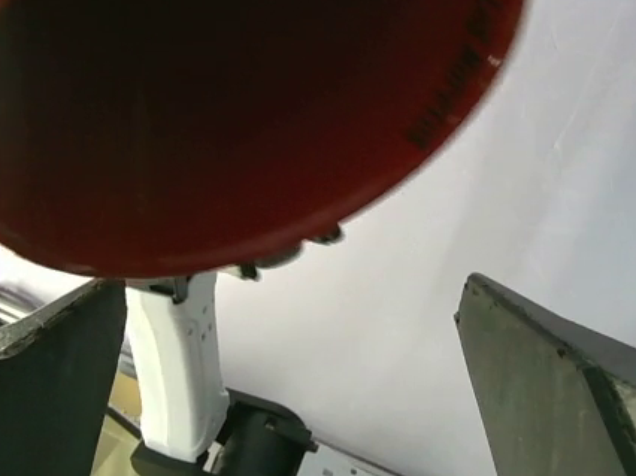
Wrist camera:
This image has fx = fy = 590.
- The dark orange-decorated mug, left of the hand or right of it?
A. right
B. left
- B
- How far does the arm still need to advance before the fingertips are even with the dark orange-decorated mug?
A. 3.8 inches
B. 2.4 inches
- B
